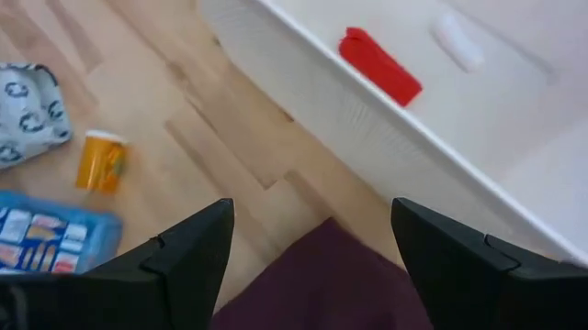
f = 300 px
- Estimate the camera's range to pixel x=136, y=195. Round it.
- ~36 cm
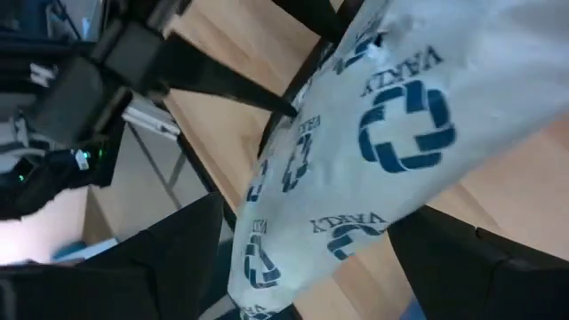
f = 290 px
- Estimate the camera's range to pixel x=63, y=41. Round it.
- ~30 cm
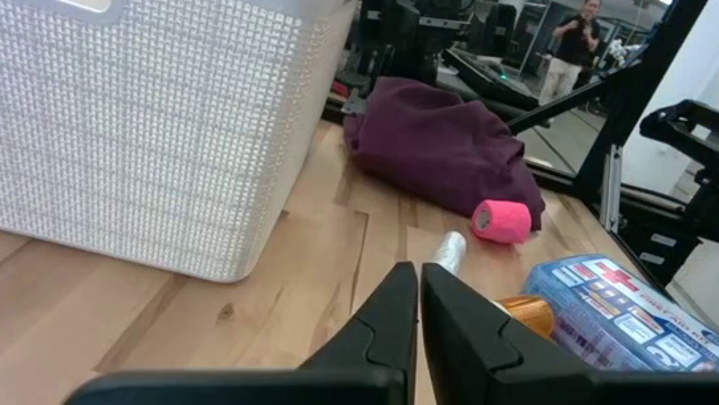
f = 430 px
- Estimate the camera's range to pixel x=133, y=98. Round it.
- ~24 cm
